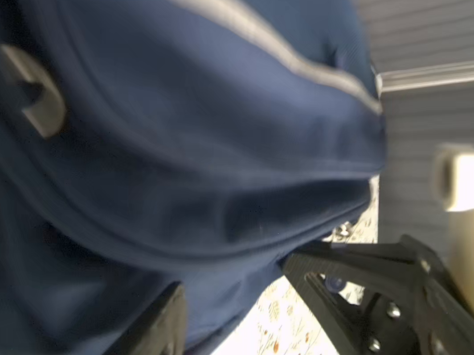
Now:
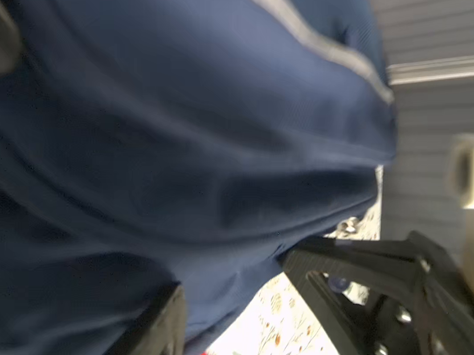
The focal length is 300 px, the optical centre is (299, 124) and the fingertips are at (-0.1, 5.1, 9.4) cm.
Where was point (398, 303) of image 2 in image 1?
[389, 300]
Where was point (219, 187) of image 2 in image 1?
[223, 206]
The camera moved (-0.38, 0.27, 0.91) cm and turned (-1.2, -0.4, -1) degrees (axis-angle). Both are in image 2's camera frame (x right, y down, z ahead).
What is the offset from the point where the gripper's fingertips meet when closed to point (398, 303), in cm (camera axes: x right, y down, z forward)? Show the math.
Same point in image 1: (389, 300)
Lens distortion: small, but non-square pixels can throw off triangulation
Estimated depth ≈ 15.0 cm
Right of the camera ≈ 4.9 cm
Down from the camera ≈ 8.4 cm
Offset = (right, down, depth) − fingertips = (4.9, 8.4, 15.0) − (-0.1, 5.1, 9.4) = (5.0, 3.3, 5.6) cm
Would the fingertips close on that exact spot? no
